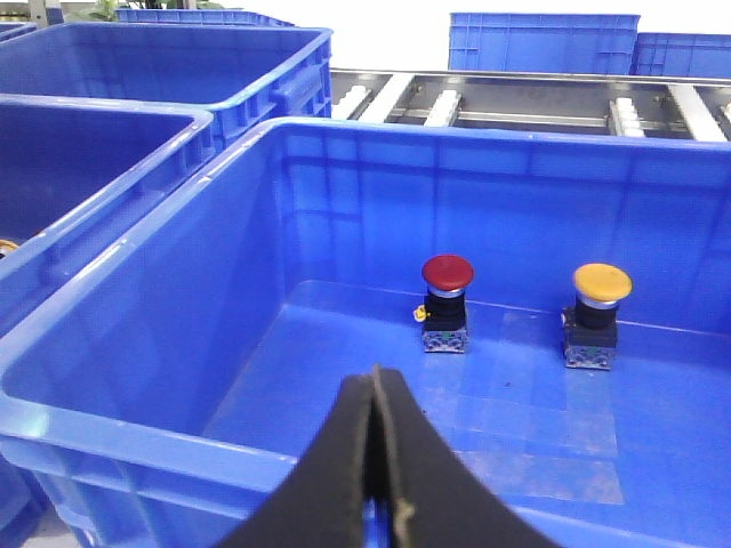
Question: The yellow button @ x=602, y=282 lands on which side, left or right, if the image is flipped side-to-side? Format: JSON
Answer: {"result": "left"}

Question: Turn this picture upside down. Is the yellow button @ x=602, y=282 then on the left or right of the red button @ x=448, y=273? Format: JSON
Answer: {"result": "left"}

